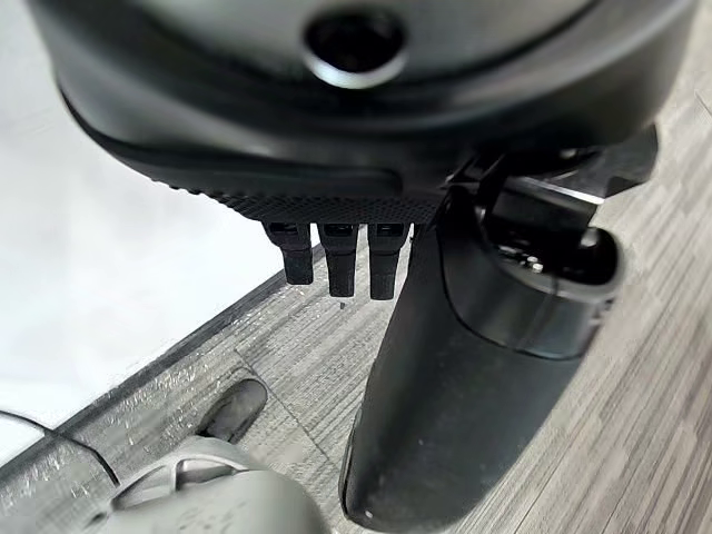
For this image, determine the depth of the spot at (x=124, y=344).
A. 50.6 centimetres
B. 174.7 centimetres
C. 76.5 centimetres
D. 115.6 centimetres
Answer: A
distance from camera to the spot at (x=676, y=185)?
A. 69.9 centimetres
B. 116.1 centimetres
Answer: B
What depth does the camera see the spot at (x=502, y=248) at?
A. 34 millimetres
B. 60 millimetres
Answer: B
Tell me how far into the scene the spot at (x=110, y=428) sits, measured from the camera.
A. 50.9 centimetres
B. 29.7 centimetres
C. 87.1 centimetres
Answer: A
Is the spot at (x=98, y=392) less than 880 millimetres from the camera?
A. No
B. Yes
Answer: B
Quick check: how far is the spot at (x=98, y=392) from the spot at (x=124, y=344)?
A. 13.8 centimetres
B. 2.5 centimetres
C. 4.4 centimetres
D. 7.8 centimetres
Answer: D
